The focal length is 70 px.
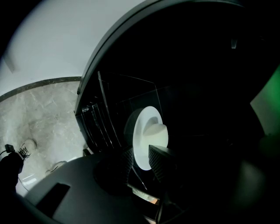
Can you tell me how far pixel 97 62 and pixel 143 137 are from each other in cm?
13.6

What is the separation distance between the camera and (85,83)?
95 mm

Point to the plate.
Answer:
(139, 146)

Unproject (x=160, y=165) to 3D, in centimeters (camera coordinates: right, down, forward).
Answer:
(2.4, 6.3, 6.5)

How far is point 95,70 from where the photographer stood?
7.2 cm

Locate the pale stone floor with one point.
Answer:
[39,114]

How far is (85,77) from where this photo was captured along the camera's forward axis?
8.8 cm

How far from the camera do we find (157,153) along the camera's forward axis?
0.076 metres

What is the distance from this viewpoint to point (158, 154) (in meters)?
0.072

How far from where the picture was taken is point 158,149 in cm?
8.1

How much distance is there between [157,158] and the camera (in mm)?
73

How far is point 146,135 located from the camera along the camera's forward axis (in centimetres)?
12.1

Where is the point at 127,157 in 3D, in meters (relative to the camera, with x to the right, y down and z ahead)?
(-0.018, 0.064, 0.082)
